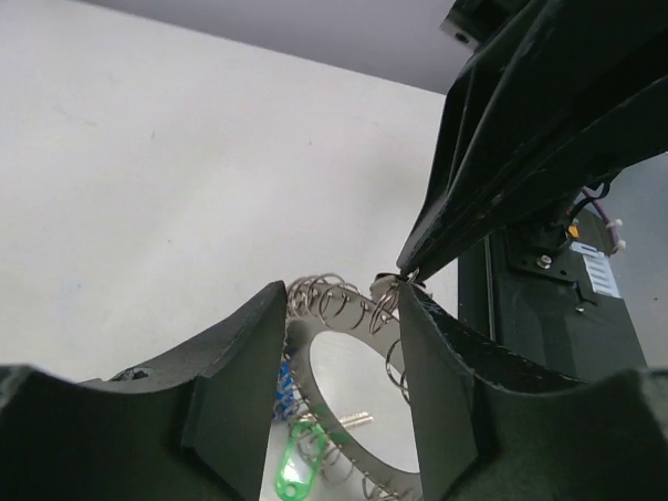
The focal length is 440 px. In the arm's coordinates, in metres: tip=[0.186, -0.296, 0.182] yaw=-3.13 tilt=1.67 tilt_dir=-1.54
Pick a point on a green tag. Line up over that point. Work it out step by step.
Green tag: at (296, 473)
Spot straight below the gripper: (290, 464)
Offset right in the picture ~ 0.004 m
Offset up in the picture ~ -0.005 m
Picture right, in the arm's axes = (cos(yaw), sin(yaw)) = (cos(-3.13), sin(-3.13)) = (-1.000, -0.012)
Picture up, in the arm's axes = (-sin(yaw), cos(yaw)) = (0.012, -1.000)
Move = offset right * picture right + offset up * picture up = 0.004 * (-1.000, -0.012) + (-0.005) * (0.012, -1.000) = (-0.004, 0.005) m
Goal = tip + move = (0.186, -0.296) + (-0.004, 0.005) = (0.182, -0.291) m
Distance to move = sqrt((-0.004)**2 + 0.005**2) = 0.006 m
Lined up before the move (within 0.02 m)? 0.006 < 0.02, so yes
